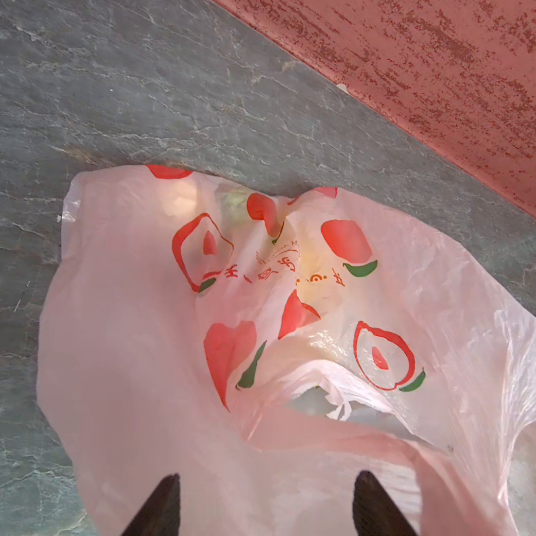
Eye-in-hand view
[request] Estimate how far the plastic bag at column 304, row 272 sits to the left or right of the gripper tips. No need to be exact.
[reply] 0.03 meters to the right
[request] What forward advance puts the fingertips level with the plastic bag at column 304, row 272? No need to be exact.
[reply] 0.19 meters
